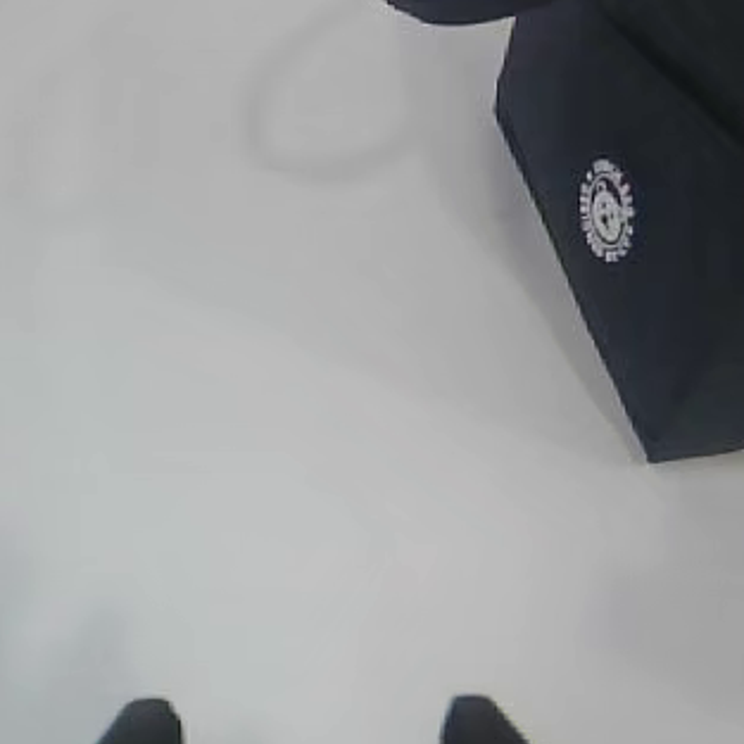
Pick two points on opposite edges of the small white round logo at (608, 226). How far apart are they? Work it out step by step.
Physical size ≈ 3.3 cm
Opposite edges: (599, 160), (614, 263)
Size in the image = √((614 - 599)² + (263 - 160)²) = 104 px
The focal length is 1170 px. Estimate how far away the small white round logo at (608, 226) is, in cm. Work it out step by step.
Depth = focal length · physical size / size in the image = 1170 · 3.3 / 104 = 37.1 cm
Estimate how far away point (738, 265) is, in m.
0.322
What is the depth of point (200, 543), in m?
0.393
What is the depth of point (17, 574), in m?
0.393
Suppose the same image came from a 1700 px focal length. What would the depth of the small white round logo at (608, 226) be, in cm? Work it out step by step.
Depth = focal length · physical size / size in the image = 1700 · 3.3 / 104 = 53.9 cm
